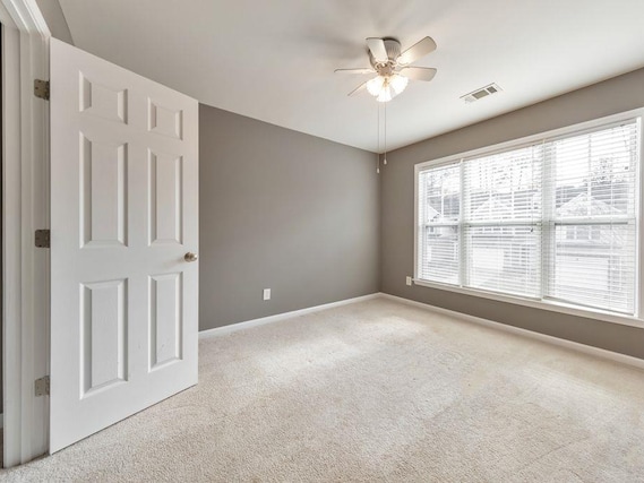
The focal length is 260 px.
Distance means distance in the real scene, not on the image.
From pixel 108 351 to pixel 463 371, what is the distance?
97.1 inches

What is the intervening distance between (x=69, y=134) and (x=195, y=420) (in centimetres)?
171

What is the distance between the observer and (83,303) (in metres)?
1.38

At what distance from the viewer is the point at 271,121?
10.3 feet

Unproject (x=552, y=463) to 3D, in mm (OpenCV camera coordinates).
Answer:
(1121, 1078, 1239)

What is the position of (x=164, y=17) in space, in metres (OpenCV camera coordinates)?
(-1.01, -1.44, 1.66)

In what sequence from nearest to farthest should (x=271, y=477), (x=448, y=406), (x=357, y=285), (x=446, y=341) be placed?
(x=271, y=477), (x=448, y=406), (x=446, y=341), (x=357, y=285)

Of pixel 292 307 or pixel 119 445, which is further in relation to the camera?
pixel 292 307

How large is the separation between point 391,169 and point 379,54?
103 inches

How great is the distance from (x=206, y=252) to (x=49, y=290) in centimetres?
152

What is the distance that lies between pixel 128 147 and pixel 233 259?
163cm

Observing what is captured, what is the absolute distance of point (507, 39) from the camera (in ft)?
5.92

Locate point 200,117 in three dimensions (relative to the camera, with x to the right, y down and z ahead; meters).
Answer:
(-1.27, -1.30, 2.70)

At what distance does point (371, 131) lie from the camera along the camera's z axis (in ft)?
11.5

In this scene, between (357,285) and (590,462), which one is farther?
(357,285)

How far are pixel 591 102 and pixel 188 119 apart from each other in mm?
3487

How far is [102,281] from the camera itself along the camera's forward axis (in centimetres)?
144

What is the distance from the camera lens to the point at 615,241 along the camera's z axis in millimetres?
2237

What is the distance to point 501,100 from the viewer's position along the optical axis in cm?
264

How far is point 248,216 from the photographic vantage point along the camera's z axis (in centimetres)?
306

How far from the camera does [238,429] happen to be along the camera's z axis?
1.46 m

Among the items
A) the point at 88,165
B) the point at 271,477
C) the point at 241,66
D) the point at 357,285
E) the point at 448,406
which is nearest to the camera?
the point at 271,477
